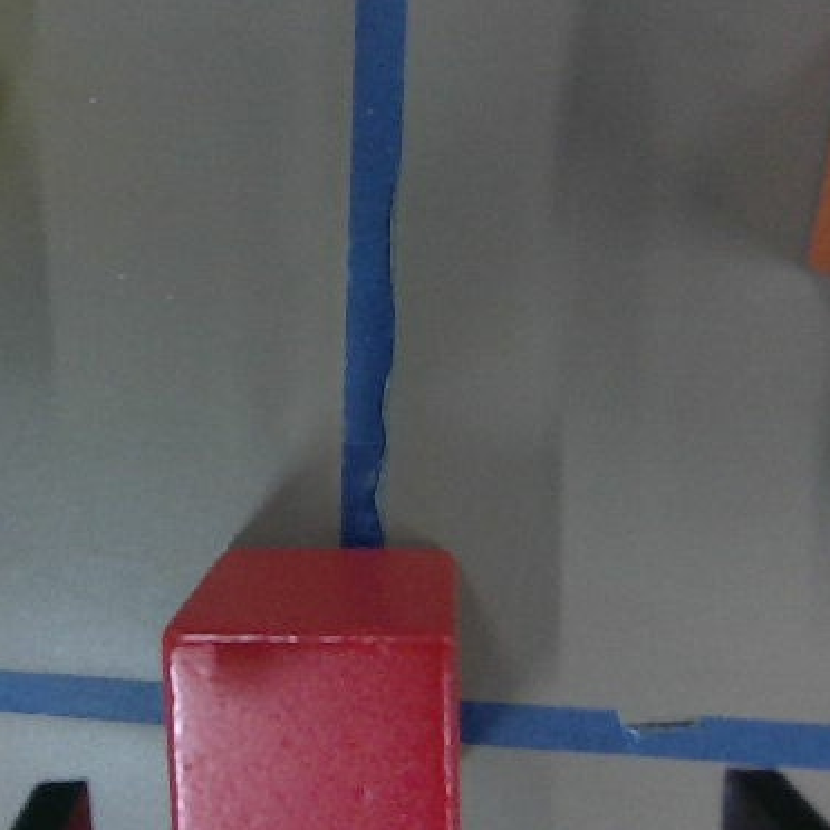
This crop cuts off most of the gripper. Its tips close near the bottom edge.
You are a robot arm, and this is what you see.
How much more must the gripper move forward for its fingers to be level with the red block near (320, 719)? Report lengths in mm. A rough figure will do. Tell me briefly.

About 14 mm.

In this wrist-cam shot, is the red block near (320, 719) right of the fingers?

Nope

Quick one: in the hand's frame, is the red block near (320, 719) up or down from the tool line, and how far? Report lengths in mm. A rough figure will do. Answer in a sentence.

Moving 8 mm up aligns it.

